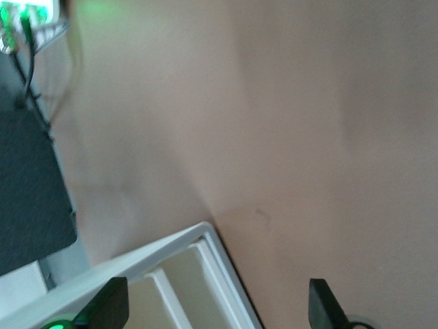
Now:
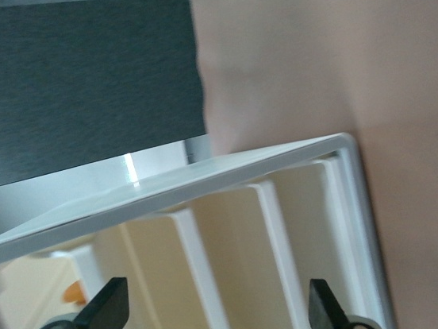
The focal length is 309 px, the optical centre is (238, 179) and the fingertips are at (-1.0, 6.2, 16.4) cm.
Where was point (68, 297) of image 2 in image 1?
out of view
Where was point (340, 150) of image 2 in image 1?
[204, 234]
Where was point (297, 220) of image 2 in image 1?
[187, 295]
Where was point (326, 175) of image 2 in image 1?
[200, 254]
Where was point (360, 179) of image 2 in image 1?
[223, 251]
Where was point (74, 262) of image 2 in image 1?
out of view
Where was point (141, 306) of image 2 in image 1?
out of view
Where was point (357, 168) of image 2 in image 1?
[219, 244]
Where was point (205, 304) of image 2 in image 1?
out of view
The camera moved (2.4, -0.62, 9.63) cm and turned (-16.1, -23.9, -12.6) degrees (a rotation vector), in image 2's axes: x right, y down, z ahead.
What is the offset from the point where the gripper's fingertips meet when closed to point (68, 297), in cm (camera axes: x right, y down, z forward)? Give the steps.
Match in image 1: out of view, so can't triangulate
Estimated depth ≈ 25.0 cm
Right of the camera ≈ -13.9 cm
Down from the camera ≈ 9.7 cm
Offset = (right, down, depth) − fingertips = (-13.9, 9.7, 25.0) − (-1.0, 6.2, 16.4) = (-12.9, 3.5, 8.6) cm
Between the fingers? no
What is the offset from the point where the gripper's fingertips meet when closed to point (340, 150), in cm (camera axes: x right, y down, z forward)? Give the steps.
Match in image 1: (204, 234)
Lens distortion: small
Without the rotation = (204, 234) rotated by (16.1, 23.9, 12.6) degrees = (334, 152)
Disparity in x = 334 − 340 = -6 px, too small to triangulate
Estimated depth ≈ 25.6 cm
Right of the camera = (x − centre x) × depth / focal length = (340 − 238) × 25.6 / 309 = 8.5 cm
Down from the camera = (y − centre y) × depth / focal length = (150 − 179) × 25.6 / 309 = -2.4 cm
Offset = (right, down, depth) − fingertips = (8.5, -2.4, 25.6) − (-1.0, 6.2, 16.4) = (9.5, -8.6, 9.2) cm
Between the fingers? no
